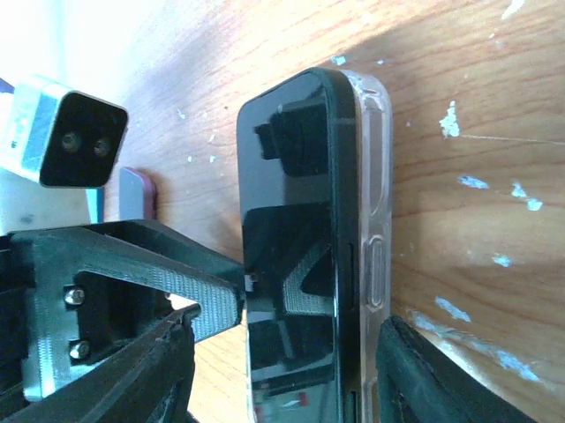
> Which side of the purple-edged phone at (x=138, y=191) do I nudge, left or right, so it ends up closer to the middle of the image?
left
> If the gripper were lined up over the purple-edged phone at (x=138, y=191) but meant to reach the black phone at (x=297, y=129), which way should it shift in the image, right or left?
right
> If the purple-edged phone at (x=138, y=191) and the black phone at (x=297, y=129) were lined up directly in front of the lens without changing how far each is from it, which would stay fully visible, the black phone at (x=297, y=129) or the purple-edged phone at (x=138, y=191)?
the black phone
